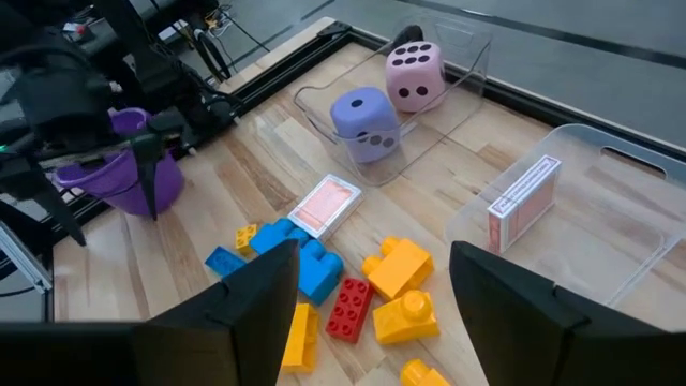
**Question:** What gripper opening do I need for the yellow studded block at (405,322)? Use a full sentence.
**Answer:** To grasp the yellow studded block at (405,322), the gripper must open about 4.4 cm.

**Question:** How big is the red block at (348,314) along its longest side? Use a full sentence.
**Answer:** The overall length of the red block at (348,314) works out to 6.3 cm.

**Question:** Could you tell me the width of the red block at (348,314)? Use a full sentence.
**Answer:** In reality, the red block at (348,314) is 3.5 cm wide.

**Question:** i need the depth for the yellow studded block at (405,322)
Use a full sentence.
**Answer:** The yellow studded block at (405,322) appears at a camera distance of 33.6 cm.

